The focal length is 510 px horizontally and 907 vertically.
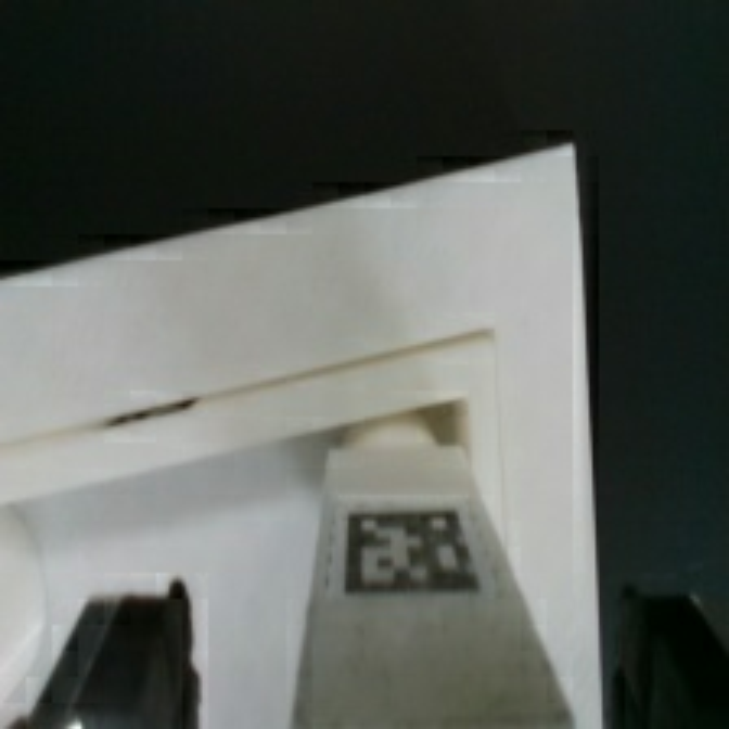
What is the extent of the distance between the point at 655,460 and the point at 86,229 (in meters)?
0.161

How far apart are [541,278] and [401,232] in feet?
0.104

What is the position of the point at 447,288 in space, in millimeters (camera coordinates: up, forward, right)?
(9, 114, 17)

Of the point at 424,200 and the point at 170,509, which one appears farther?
the point at 170,509

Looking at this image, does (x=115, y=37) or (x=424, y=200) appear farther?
(x=115, y=37)

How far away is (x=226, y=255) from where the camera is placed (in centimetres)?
11.3

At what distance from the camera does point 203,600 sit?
146 millimetres

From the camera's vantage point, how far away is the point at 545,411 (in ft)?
0.381

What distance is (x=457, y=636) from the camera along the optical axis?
67mm

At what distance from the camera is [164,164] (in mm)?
137

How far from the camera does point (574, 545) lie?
0.119 m

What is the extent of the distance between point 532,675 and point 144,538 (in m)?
0.117

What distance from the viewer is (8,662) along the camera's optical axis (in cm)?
13.7

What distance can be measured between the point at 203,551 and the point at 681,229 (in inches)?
5.57

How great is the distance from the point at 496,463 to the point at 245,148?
3.12 inches

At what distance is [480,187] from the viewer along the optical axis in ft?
0.368

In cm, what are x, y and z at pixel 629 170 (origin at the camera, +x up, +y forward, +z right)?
(2.9, 14.0, 7.0)

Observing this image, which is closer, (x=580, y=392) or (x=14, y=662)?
(x=580, y=392)

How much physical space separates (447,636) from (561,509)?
0.201 feet

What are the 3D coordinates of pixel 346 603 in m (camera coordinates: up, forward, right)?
(-0.020, 0.073, -0.003)

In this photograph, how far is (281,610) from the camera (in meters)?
0.146
